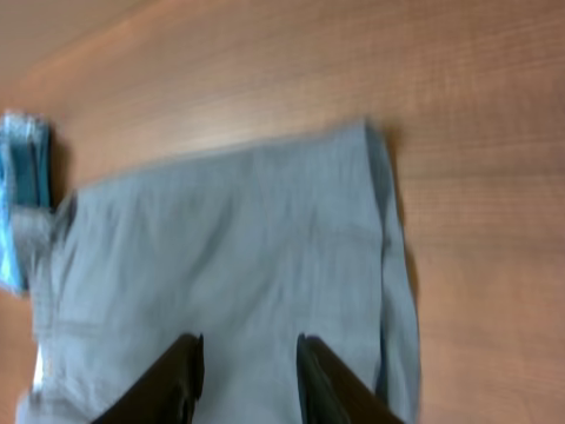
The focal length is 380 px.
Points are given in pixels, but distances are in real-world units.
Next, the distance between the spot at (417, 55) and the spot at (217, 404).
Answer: roughly 34.2 centimetres
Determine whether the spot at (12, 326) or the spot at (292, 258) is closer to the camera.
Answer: the spot at (292, 258)
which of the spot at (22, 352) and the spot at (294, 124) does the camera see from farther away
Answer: the spot at (22, 352)
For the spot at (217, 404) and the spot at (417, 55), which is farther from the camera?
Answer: the spot at (217, 404)
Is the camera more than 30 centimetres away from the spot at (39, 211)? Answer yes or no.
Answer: yes
